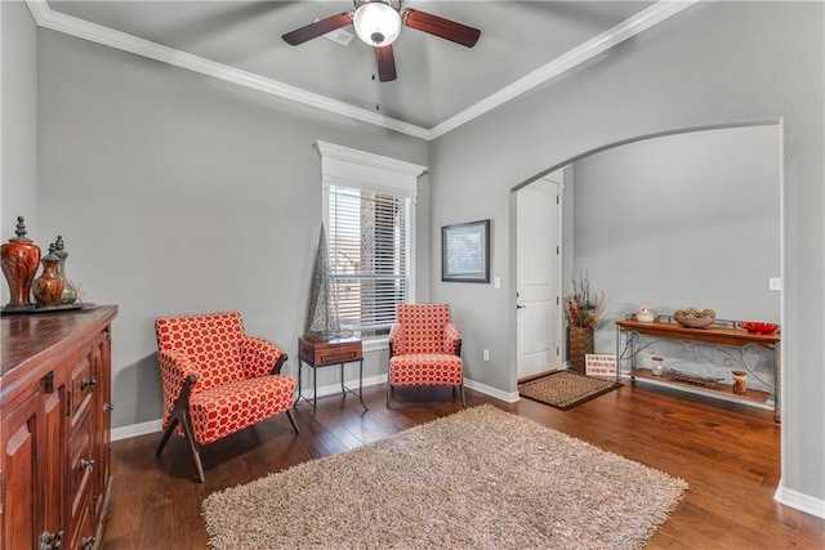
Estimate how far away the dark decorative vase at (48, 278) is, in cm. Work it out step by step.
Edge pixels: (48, 254), (47, 306)
Real size: about 23.8 cm
Size in pixels = sqrt((48 - 47)^2 + (306 - 254)^2) = 52 px
Focal length: about 350 px
Distance from the camera = focal length * real size / size in pixels = 350 * 23.8 / 52 = 160.2 cm
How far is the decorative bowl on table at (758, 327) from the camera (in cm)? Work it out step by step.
Edge pixels: (739, 325), (778, 328)
Real size: about 36.9 cm
Size in pixels = sqrt((778 - 739)^2 + (328 - 325)^2) = 39 px
Distance from the camera = focal length * real size / size in pixels = 350 * 36.9 / 39 = 331.2 cm
